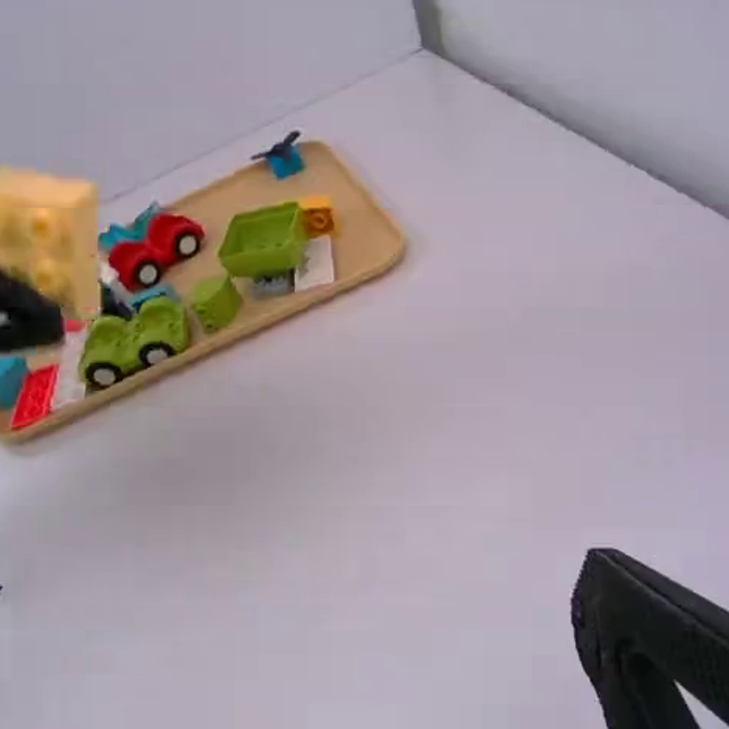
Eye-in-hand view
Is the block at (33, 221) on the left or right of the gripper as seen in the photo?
left

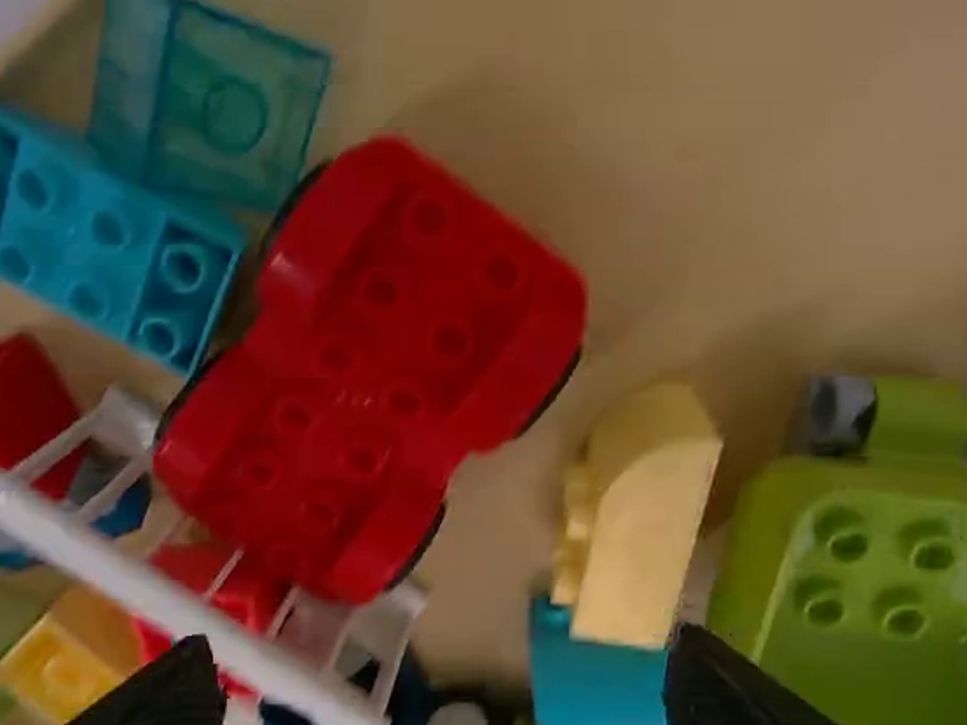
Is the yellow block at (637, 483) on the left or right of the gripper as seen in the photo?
right

